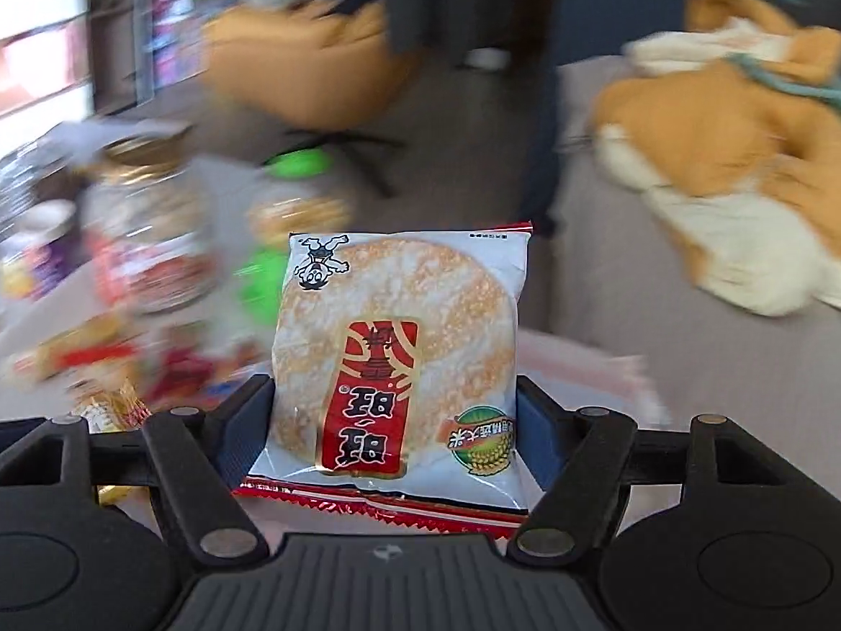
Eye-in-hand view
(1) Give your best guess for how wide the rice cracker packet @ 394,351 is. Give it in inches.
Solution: approx. 2 inches
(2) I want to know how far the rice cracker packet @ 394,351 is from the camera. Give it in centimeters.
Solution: approx. 12 centimeters
